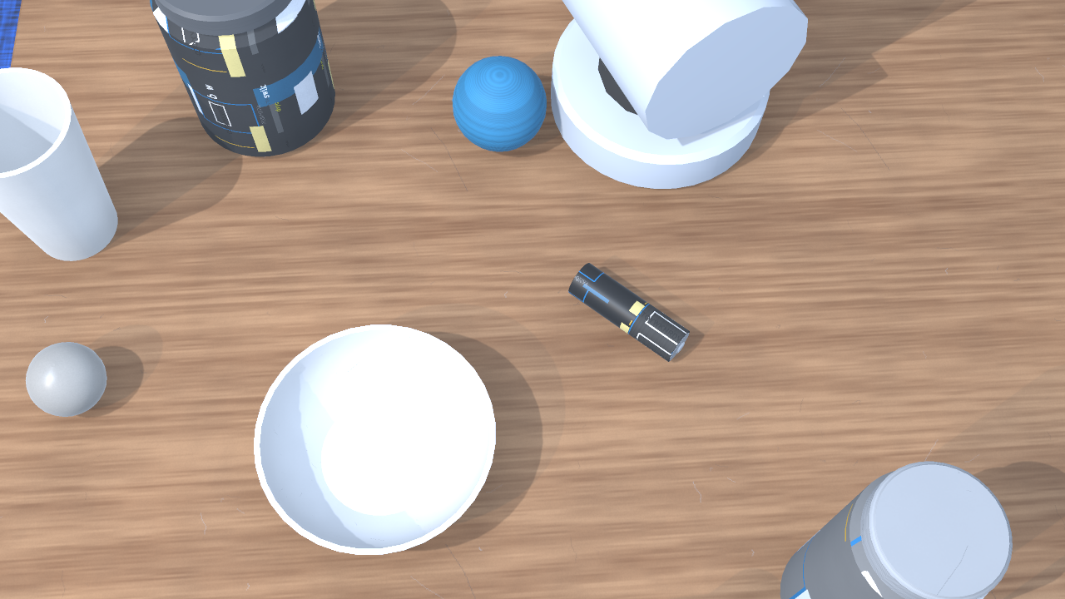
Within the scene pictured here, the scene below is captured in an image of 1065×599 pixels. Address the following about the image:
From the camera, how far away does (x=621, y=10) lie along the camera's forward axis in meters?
0.57

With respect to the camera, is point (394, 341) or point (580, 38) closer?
point (394, 341)

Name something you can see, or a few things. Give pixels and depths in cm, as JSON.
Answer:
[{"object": "ball", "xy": [66, 378], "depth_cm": 56.4}, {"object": "bowl", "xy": [374, 439], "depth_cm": 58.9}]

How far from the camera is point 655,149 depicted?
637mm

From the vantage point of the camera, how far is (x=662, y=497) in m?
0.58

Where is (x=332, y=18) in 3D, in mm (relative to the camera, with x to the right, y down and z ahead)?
(-132, -185, 717)

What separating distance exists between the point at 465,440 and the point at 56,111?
0.922 feet

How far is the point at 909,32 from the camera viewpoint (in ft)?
2.37

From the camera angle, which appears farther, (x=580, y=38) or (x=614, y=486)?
(x=580, y=38)

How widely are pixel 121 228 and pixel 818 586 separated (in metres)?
0.44

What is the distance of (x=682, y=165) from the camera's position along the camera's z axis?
639 mm

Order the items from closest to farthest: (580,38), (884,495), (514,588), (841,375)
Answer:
(884,495)
(514,588)
(841,375)
(580,38)

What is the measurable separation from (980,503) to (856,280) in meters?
0.23

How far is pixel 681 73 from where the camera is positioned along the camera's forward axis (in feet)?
1.85

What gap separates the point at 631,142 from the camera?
638mm

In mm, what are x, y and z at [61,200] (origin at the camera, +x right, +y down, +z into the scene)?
(-249, -52, 575)

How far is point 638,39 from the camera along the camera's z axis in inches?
22.35
